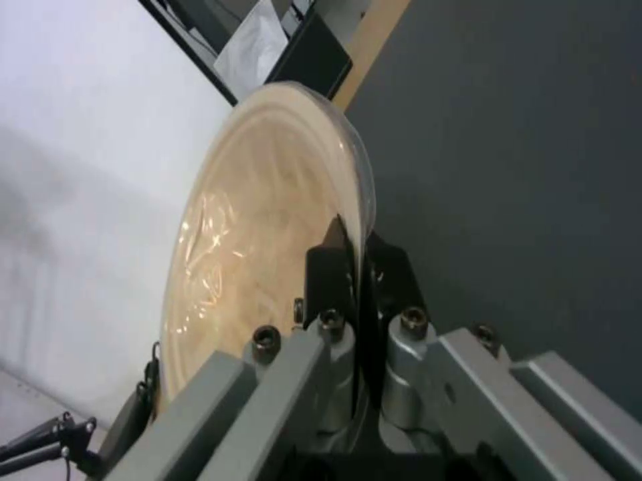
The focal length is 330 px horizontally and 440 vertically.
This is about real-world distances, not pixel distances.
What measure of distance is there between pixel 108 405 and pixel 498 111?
74.2 centimetres

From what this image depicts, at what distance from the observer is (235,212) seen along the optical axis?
0.205 meters

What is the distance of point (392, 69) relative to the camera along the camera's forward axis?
0.353 meters

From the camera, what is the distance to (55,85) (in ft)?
1.766

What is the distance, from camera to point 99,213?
58.2cm

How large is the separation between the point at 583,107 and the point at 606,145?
0.93 inches

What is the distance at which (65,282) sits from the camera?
1.910 feet

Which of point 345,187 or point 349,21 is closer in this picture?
point 345,187

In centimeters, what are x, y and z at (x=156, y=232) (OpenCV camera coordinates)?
(-30.8, -1.5, 61.3)

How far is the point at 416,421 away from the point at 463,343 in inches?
1.03

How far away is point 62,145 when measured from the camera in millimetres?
553

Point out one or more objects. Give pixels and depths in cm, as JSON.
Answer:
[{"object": "bowl", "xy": [268, 241], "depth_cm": 19.2}]

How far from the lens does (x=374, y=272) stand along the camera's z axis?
11.3cm

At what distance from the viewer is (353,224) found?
130mm

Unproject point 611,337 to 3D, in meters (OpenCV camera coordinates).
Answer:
(0.089, 0.022, 0.098)

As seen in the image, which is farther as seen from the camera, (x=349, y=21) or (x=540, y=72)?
(x=349, y=21)

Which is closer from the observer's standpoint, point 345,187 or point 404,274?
point 404,274

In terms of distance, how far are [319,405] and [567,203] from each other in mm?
116
